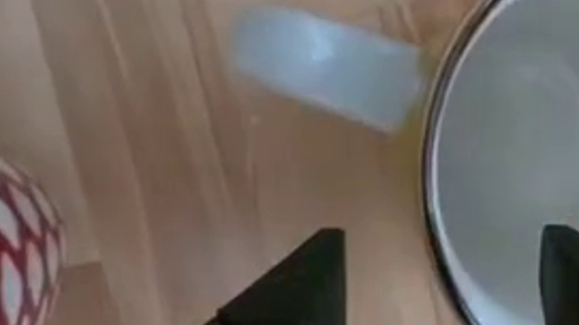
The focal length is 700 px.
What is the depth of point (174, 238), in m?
0.224
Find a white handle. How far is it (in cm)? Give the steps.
Pixel: (325, 63)
Edge pixels: (313, 103), (342, 25)
Size in pixels = √((342 - 313)² + (103 - 25)²) = 83 px
Actual size ≈ 2.7 cm
Distance = focal length × actual size / size in pixels = 700 × 2.7 / 83 = 22.8 cm
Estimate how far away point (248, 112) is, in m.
0.225
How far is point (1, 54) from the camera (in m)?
0.214
